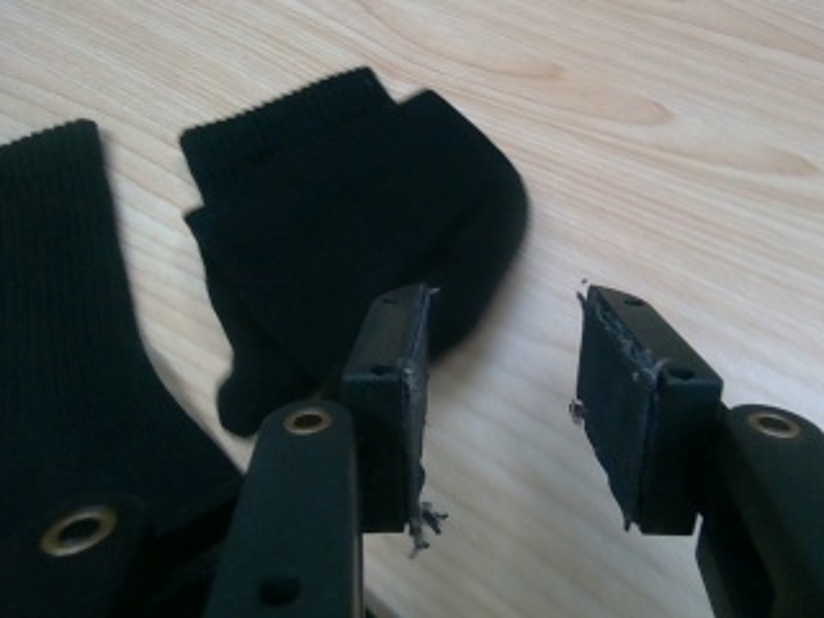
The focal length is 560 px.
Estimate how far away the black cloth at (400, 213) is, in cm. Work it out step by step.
Physical size ≈ 9.8 cm
Edges: (209, 286), (514, 170)
Size in pixels = √((514 − 209)² + (286 − 170)²) = 326 px
Depth = focal length × physical size / size in pixels = 560 × 9.8 / 326 = 16.8 cm
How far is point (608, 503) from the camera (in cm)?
13.8
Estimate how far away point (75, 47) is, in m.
0.22
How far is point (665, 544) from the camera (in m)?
0.13
